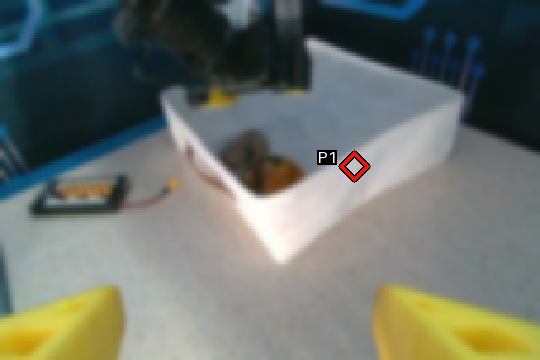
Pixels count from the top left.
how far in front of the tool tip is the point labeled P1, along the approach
About 31 cm.
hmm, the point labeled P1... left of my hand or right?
Right.
